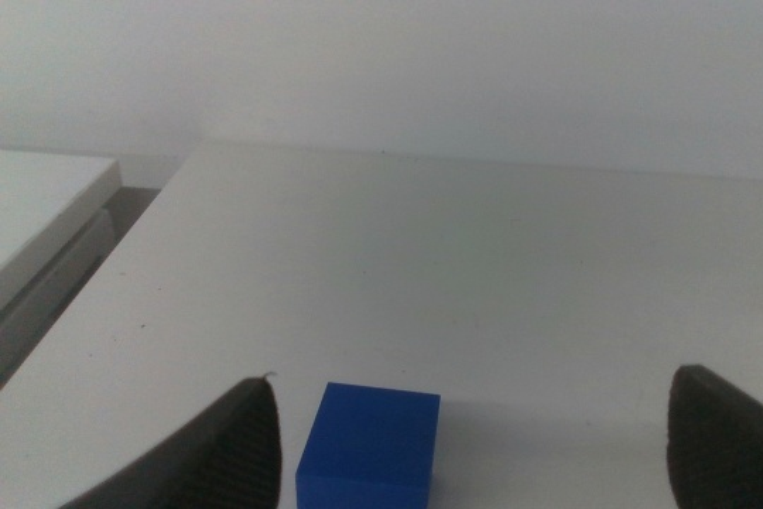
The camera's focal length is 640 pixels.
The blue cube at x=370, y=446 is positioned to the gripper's left.
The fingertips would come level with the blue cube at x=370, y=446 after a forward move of 11.2 centimeters.
